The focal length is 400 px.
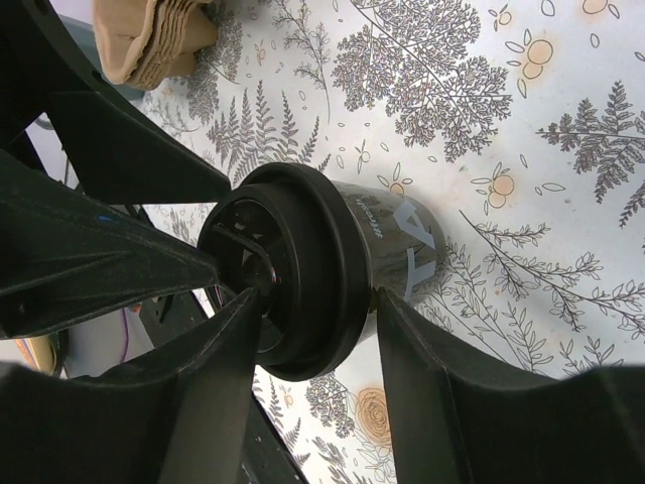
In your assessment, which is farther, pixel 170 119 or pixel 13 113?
pixel 170 119

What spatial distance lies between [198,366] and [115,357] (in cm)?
63.0

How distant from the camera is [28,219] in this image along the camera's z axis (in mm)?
132

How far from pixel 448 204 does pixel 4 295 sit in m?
0.200

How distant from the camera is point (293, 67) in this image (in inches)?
11.16

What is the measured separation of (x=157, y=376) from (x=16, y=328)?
11.5 centimetres

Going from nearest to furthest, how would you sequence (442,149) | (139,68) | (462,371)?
(462,371) → (442,149) → (139,68)

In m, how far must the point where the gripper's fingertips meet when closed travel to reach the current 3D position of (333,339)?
0.018

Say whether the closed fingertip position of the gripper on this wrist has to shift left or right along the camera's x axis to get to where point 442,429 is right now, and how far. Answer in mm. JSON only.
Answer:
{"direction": "right", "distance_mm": 22}

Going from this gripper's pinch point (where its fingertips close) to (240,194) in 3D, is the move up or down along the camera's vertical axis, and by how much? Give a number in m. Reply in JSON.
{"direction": "up", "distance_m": 0.039}

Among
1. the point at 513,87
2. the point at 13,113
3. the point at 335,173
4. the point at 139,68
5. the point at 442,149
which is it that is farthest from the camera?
the point at 139,68

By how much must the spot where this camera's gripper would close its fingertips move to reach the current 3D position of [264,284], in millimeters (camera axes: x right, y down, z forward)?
(-21, -5, 1)

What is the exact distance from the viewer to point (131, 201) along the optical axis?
21.0 cm

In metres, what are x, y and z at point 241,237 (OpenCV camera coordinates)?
(-0.032, -0.004, 0.158)

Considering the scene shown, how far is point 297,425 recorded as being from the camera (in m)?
0.319

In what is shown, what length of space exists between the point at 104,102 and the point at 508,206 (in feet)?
0.638

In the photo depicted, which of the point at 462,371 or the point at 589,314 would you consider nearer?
the point at 462,371

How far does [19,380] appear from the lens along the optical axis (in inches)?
1.38

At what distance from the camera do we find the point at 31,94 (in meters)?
0.171

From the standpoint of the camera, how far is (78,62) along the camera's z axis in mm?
174

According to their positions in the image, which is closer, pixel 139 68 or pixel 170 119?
pixel 139 68

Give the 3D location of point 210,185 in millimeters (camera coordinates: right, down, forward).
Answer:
(-60, -33, 210)

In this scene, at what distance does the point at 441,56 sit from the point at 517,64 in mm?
40

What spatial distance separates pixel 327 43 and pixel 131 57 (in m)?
0.161

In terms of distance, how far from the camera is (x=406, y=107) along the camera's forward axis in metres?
0.224

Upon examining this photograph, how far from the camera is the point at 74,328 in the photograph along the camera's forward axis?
0.764m

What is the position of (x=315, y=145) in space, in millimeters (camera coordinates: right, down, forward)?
(-5, -70, 275)
